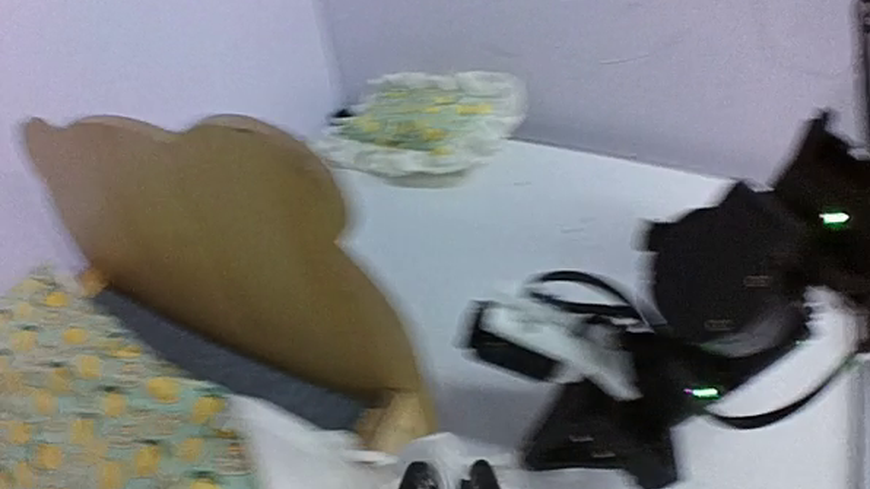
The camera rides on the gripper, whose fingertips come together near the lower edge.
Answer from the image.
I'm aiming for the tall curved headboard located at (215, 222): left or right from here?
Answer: Left
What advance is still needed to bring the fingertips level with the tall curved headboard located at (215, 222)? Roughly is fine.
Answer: 158 mm
